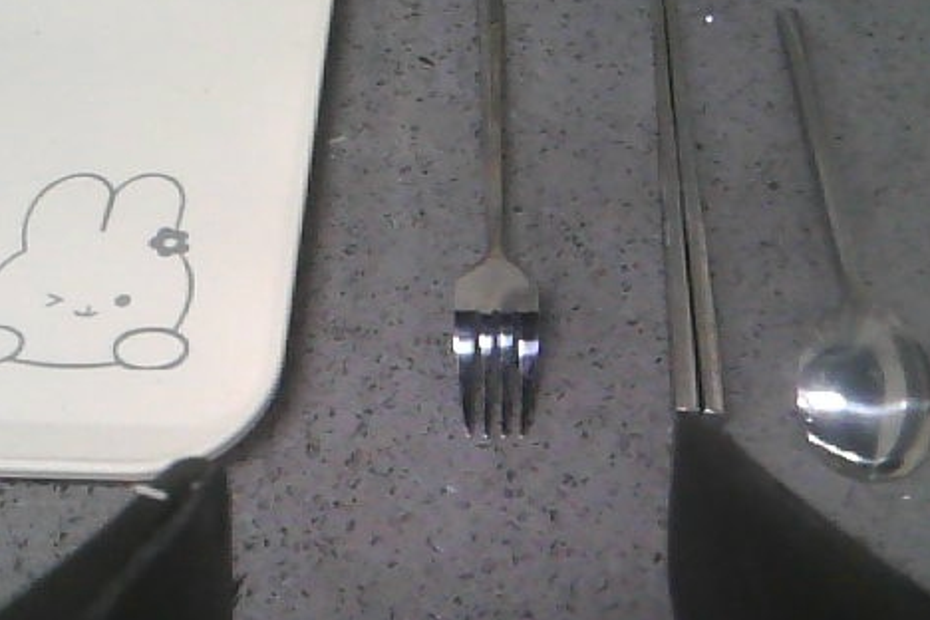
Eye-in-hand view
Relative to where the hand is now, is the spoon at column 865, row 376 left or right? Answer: Relative to the end effector, the spoon at column 865, row 376 falls on the right.
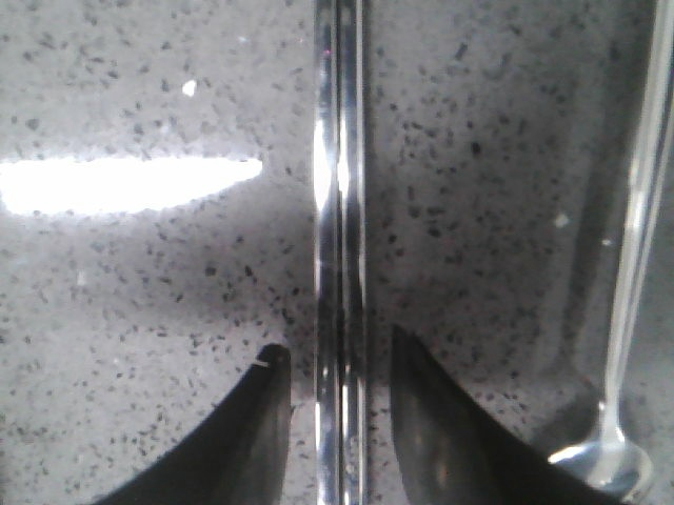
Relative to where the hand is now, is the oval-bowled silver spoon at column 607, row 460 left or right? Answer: Relative to the end effector, the oval-bowled silver spoon at column 607, row 460 falls on the right.
